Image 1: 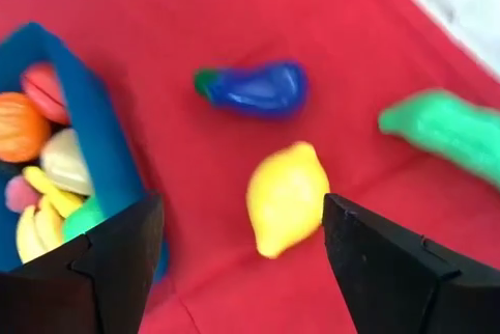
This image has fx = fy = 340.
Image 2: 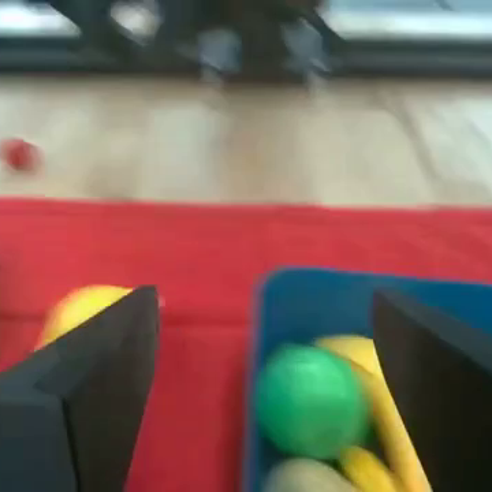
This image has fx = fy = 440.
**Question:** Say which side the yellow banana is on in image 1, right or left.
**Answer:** Left

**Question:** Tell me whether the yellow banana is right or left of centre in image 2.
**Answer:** Right

